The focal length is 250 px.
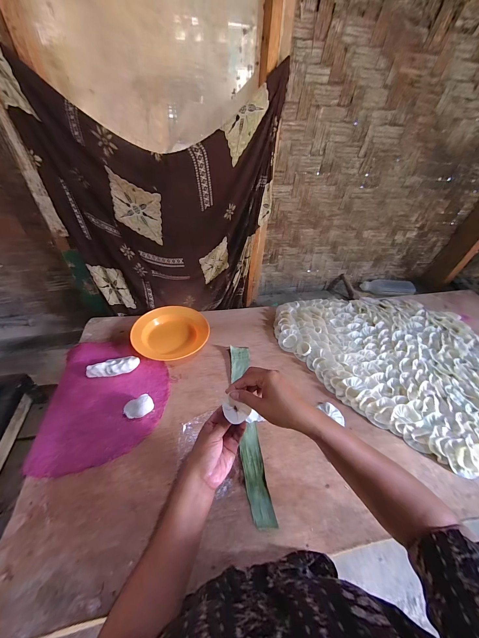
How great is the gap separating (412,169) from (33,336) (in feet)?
4.584

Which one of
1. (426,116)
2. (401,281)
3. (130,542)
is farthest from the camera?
(401,281)

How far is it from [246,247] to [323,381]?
43.8cm

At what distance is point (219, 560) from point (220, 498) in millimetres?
85

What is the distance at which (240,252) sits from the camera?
0.737m

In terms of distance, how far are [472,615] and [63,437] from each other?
0.640 m

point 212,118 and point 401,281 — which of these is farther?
point 401,281

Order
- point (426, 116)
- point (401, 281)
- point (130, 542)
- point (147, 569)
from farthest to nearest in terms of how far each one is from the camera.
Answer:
point (401, 281) > point (426, 116) > point (130, 542) > point (147, 569)

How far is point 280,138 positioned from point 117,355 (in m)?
0.749

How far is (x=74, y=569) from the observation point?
1.269 ft

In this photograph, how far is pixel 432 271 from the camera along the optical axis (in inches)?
42.77

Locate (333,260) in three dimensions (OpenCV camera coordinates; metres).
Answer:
(0.384, -0.241, 1.009)

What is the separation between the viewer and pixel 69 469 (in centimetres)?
47.6

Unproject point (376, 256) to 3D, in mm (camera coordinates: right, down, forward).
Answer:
(569, -260, 1023)

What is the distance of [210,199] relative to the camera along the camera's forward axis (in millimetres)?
624

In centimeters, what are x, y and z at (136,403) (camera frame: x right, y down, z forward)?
(-23.0, 19.0, 55.1)

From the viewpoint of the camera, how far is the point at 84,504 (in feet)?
1.459

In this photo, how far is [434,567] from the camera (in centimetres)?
26.6

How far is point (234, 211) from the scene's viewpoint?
655 mm

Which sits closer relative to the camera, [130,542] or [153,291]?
[130,542]

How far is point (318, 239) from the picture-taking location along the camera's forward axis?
934 mm

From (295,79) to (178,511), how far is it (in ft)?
2.963

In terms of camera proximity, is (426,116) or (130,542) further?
(426,116)
